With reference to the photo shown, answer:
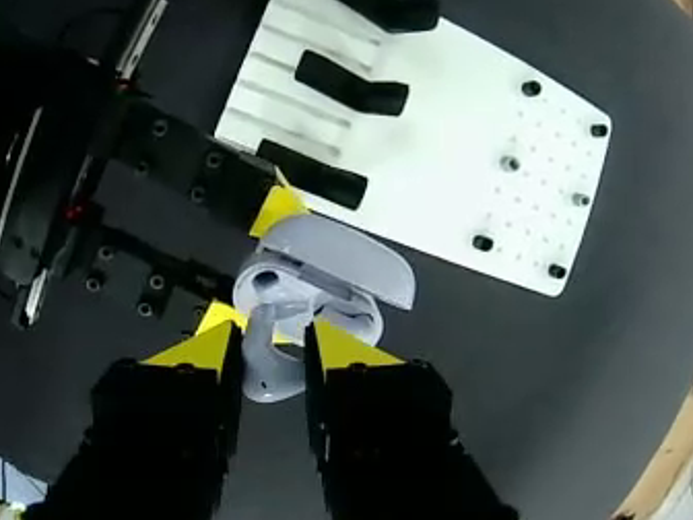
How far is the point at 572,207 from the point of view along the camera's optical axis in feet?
1.061

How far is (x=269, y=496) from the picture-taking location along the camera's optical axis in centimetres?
33.8

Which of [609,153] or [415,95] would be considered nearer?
[415,95]

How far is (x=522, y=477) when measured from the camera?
39.7cm

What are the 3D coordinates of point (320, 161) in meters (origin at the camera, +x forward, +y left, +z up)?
(0.259, 0.015, 0.059)

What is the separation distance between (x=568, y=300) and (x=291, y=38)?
309mm

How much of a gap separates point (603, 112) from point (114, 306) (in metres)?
0.418

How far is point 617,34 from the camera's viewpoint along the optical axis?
1.007 feet

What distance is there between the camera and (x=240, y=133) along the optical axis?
25.8cm

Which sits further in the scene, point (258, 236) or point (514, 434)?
point (514, 434)

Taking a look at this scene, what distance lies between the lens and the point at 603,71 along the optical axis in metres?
0.310

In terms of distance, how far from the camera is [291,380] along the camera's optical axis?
0.103 metres

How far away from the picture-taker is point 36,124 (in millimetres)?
107

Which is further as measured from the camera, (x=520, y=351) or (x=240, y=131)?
(x=520, y=351)

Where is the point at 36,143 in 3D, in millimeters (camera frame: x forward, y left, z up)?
(109, 97, 33)

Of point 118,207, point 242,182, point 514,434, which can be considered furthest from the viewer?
point 514,434

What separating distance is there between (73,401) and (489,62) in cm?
40.9

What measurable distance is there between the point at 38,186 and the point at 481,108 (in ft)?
0.907

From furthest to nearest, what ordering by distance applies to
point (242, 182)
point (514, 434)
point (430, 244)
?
1. point (514, 434)
2. point (430, 244)
3. point (242, 182)

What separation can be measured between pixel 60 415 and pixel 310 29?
0.353 meters

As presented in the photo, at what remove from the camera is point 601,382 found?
389mm

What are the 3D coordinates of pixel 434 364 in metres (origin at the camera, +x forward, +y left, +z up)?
(0.332, -0.069, -0.083)

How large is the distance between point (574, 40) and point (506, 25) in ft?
0.238
